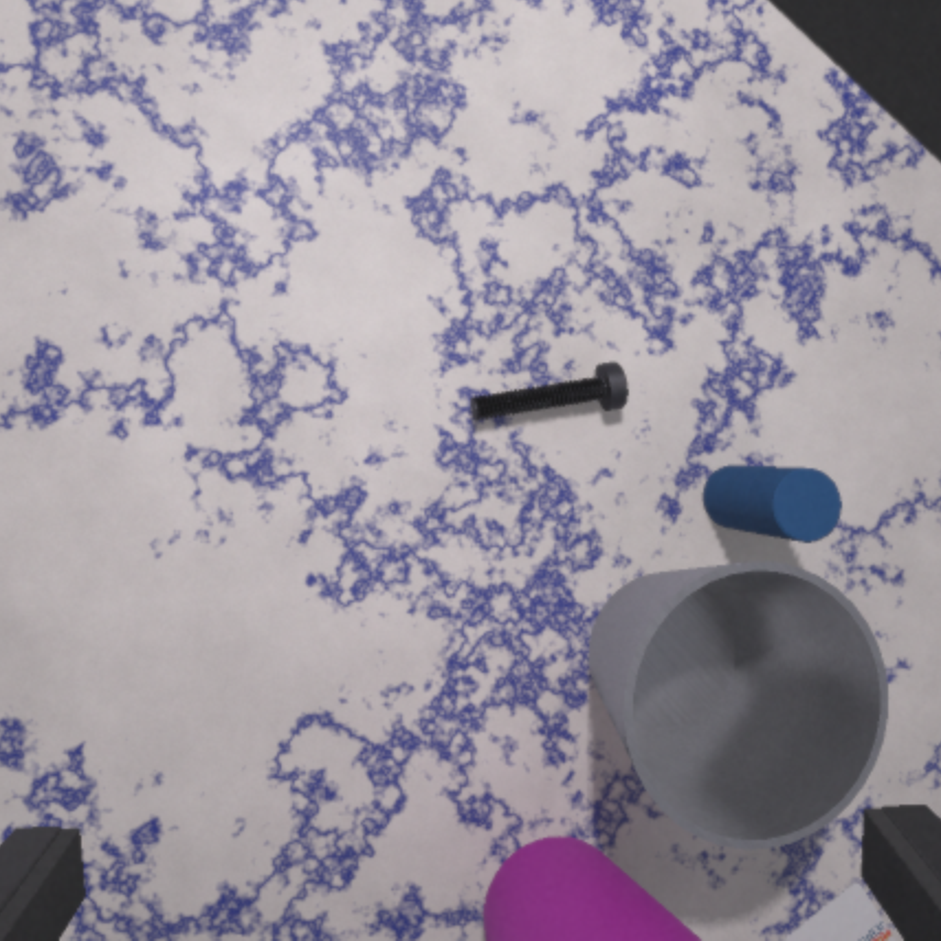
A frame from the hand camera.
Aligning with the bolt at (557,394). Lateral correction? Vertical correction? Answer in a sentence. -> The horizontal and vertical correction to target the bolt at (557,394) is 1.4 in right and 1.1 in up.
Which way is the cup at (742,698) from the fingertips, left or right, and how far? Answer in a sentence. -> The off-center distance of the cup at (742,698) from the gripper centerline is 4.3 in right.
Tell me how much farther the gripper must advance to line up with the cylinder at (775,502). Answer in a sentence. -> The forward offset of the cylinder at (775,502) from the gripper's fingertips along the gripper's axis is 8.3 in.
